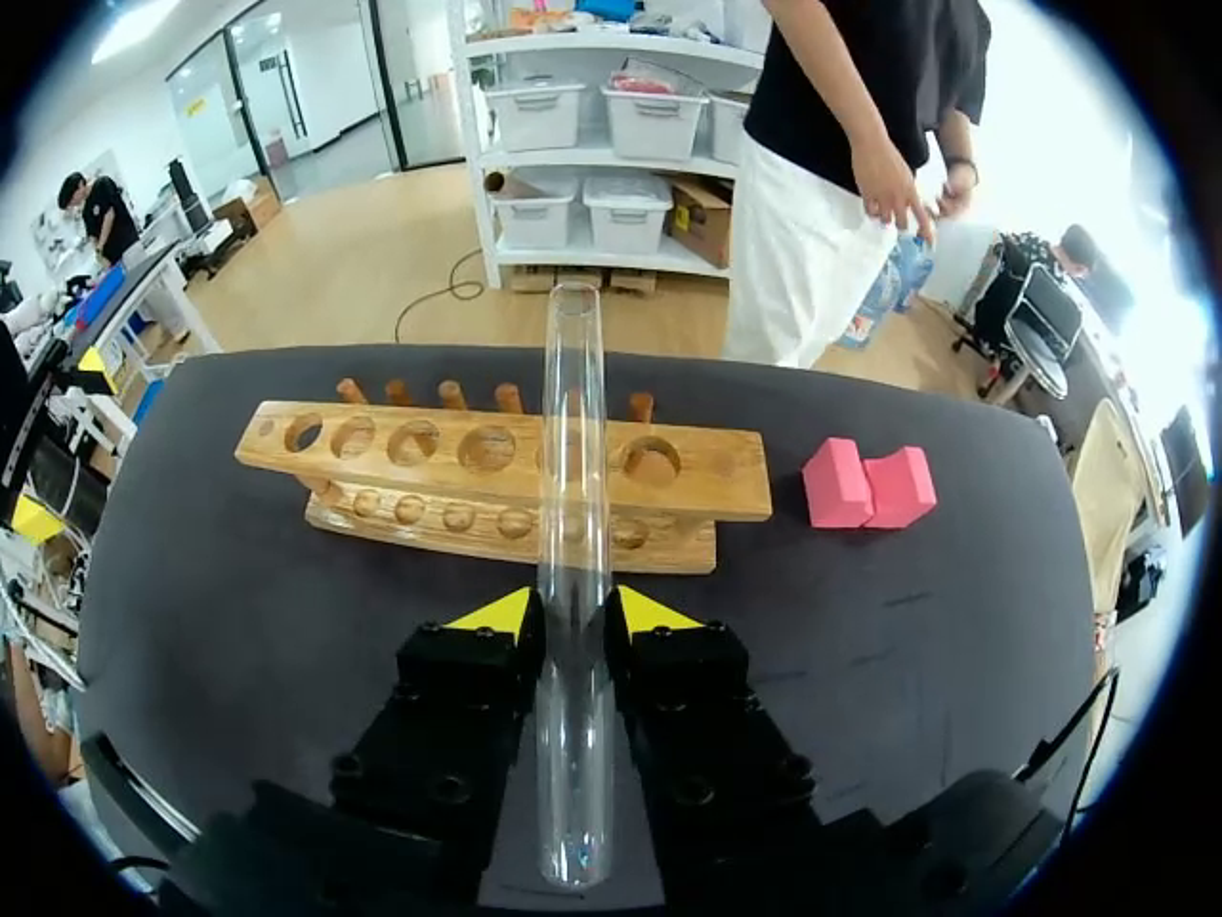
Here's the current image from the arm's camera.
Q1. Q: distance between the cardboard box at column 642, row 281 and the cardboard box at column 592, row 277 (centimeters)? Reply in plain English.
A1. The actual distance between the cardboard box at column 642, row 281 and the cardboard box at column 592, row 277 is close to 19.5cm.

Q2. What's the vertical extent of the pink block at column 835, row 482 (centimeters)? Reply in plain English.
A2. In this pose, the height of the pink block at column 835, row 482 is 3.7cm.

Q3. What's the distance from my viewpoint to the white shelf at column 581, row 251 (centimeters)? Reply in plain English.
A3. Seen from the camera, the white shelf at column 581, row 251 lies at a depth of 137.3cm.

